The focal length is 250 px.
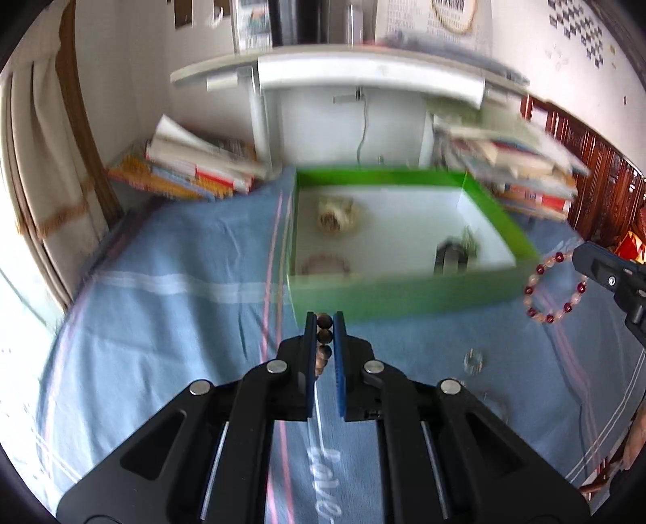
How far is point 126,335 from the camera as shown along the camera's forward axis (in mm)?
221

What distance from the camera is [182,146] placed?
326 millimetres

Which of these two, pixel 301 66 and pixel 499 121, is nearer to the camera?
pixel 301 66

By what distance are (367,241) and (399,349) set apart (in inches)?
5.97

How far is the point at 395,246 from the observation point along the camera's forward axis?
1.037 ft

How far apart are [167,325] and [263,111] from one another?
0.385m

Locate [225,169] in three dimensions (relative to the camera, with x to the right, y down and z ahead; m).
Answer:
(-0.167, -0.147, 0.386)

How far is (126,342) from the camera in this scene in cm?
21.5

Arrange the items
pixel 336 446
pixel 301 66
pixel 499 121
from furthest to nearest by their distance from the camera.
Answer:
1. pixel 499 121
2. pixel 301 66
3. pixel 336 446

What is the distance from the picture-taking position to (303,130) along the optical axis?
1.609 ft

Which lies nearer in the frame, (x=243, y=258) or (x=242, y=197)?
(x=243, y=258)

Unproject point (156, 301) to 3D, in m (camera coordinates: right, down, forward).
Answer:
(-0.210, 0.058, 0.260)

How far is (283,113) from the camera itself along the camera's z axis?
459 millimetres

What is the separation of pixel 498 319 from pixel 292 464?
0.262m

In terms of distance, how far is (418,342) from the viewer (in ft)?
0.731

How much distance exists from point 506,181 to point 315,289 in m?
0.358

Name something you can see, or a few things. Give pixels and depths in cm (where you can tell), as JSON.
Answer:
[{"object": "green box", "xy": [403, 296], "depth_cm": 21.0}, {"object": "blue bedspread", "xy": [170, 323], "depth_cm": 23.9}, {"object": "red-and-pink bracelet", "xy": [554, 288]}]

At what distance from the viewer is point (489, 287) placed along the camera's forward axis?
214 mm
